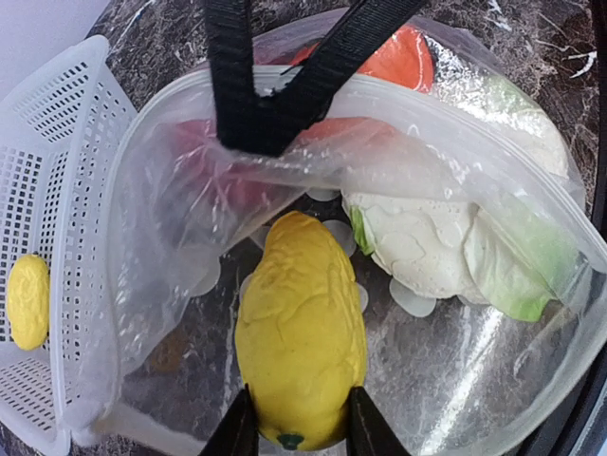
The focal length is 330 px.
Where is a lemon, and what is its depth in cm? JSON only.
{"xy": [300, 327], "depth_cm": 9.2}
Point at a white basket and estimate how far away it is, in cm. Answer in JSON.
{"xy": [66, 118], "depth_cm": 30.3}
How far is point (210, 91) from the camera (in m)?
0.07
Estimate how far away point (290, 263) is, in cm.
10.8
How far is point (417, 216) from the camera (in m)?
0.14
